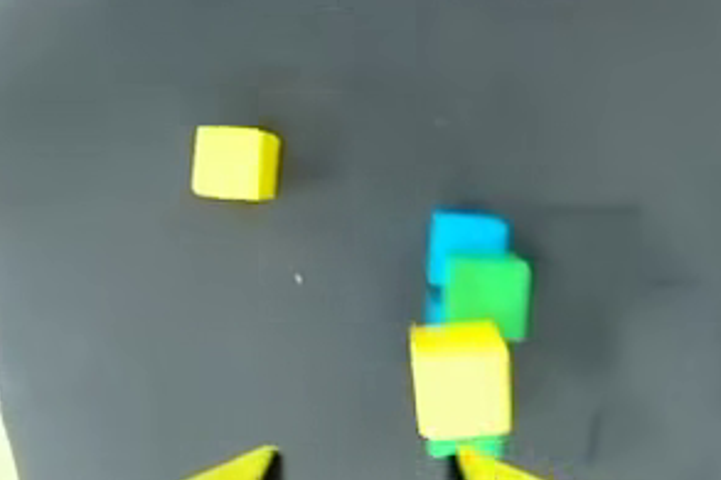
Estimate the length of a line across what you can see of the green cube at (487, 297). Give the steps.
Physical size ≈ 3.3 cm
Edge pixels: (444, 297), (530, 297)
Apparent size = 530 - 444 = 86 px
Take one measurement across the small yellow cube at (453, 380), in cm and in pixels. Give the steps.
Physical size ≈ 3.1 cm
Edge pixels: (415, 384), (508, 376)
Apparent size = sqrt((508 - 415)^2 + (384 - 376)^2) = 93 px
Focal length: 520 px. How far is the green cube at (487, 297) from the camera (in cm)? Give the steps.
Depth = focal length * physical size / apparent size = 520 * 3.3 / 86 = 20.0 cm
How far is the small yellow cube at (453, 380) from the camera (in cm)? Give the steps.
Depth = focal length * physical size / apparent size = 520 * 3.1 / 93 = 17.3 cm
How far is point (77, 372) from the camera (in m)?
0.28
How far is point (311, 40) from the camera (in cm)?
23.8
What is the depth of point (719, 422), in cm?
25.2
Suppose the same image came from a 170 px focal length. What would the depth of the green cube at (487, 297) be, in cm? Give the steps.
Depth = focal length * physical size / apparent size = 170 * 3.3 / 86 = 6.5 cm
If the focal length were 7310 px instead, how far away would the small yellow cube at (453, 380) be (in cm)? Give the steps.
Depth = focal length * physical size / apparent size = 7310 * 3.1 / 93 = 243.7 cm
